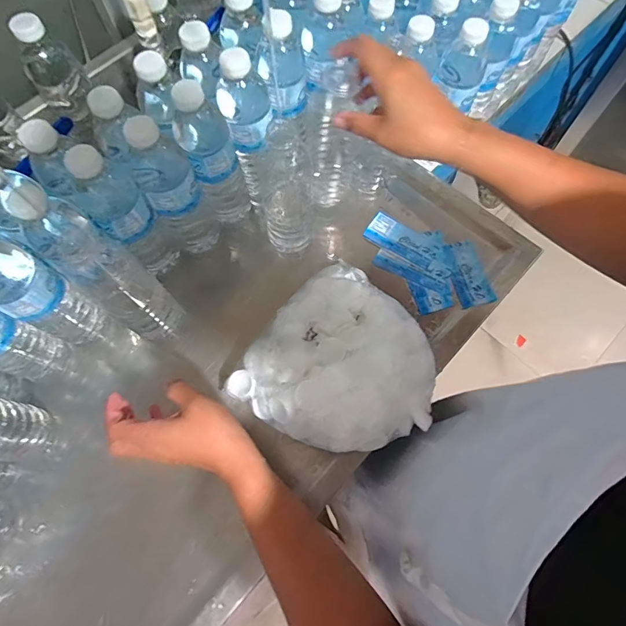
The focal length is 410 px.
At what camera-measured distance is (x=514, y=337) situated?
1.416 metres

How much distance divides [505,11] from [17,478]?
0.802 meters

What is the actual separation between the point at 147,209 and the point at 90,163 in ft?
0.258

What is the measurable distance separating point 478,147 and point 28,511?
0.608 m

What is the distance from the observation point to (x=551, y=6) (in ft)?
1.950

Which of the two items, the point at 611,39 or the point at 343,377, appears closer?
the point at 343,377

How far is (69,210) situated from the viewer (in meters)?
0.425

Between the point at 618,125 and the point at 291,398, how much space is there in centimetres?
187.0

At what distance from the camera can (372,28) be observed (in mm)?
556

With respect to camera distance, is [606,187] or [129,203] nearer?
[606,187]

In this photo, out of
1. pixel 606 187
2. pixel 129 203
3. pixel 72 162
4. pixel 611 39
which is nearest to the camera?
pixel 606 187

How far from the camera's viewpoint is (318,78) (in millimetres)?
517

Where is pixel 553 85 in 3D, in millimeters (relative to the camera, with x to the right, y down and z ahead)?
(656, -618, 1111)

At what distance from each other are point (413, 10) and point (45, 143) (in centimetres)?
50.8

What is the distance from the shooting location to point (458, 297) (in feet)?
1.767

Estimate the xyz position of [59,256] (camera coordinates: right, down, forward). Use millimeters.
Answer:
(-263, -59, 424)

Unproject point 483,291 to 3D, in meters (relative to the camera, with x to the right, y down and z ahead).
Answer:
(0.226, -0.029, 0.540)

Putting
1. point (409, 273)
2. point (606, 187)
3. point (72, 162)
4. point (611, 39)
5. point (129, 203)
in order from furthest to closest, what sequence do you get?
point (611, 39)
point (409, 273)
point (129, 203)
point (72, 162)
point (606, 187)

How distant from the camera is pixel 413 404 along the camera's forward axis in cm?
42.6

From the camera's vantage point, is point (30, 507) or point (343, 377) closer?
point (343, 377)

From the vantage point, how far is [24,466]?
0.478 meters

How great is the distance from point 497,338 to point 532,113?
2.350 feet

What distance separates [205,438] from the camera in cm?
36.1
